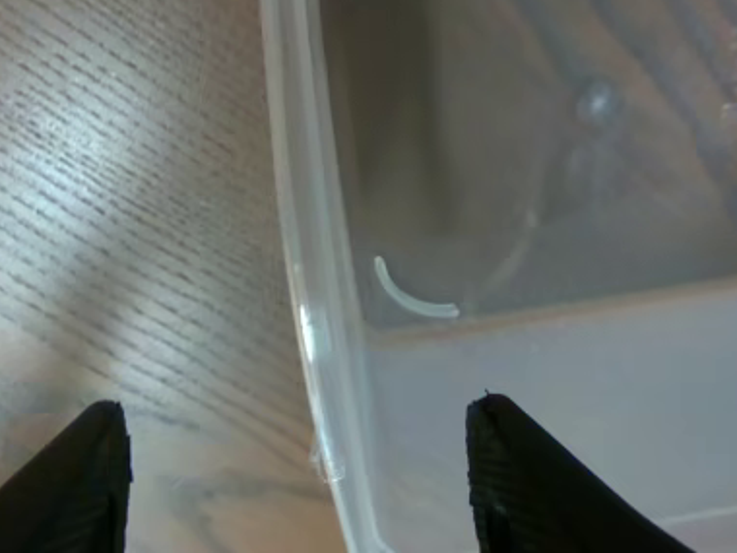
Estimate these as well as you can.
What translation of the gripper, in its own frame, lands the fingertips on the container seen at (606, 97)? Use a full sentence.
Using the gripper's own axes, the move from the fingertips to the container is 91 millimeters to the right, 14 millimeters up and 128 millimeters forward.

